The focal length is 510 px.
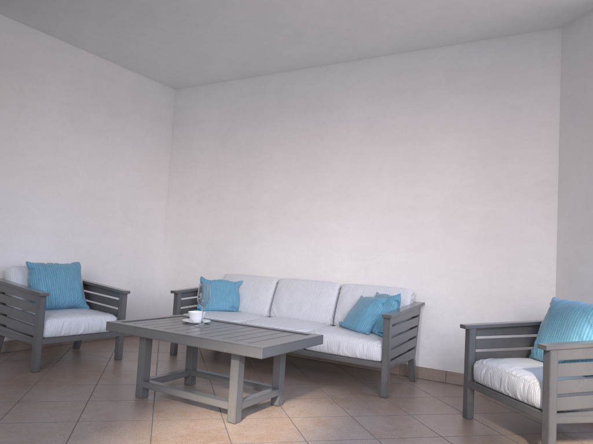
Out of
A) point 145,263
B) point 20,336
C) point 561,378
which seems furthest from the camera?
point 145,263

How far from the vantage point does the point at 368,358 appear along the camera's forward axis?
3.78 meters

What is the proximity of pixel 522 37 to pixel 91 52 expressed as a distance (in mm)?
4017

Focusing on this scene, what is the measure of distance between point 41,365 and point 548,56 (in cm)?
472

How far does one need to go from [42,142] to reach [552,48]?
4469 mm

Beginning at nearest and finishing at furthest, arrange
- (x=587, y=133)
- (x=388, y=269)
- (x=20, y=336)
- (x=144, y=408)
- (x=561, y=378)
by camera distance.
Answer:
(x=561, y=378) → (x=144, y=408) → (x=587, y=133) → (x=20, y=336) → (x=388, y=269)

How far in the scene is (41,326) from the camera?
387 cm

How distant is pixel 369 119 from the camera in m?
4.83

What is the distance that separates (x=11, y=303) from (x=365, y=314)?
9.29ft

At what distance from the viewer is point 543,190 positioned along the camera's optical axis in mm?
4014

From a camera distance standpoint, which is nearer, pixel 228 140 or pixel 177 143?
pixel 228 140

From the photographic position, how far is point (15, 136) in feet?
14.8

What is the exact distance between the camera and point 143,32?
4.59 m

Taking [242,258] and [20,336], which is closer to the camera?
[20,336]

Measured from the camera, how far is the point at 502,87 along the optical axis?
13.9ft

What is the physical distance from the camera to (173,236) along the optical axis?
5984 mm

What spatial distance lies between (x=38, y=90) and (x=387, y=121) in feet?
10.5

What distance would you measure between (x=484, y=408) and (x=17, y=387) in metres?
3.18

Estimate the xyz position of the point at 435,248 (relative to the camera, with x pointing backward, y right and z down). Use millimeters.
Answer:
(-4405, 1195, 226)

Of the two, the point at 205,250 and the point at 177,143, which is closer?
the point at 205,250

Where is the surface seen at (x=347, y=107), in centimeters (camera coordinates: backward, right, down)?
(-496, 50, -111)

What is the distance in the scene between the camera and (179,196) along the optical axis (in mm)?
5988

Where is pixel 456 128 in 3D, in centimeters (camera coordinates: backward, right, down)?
(-441, 137, -80)
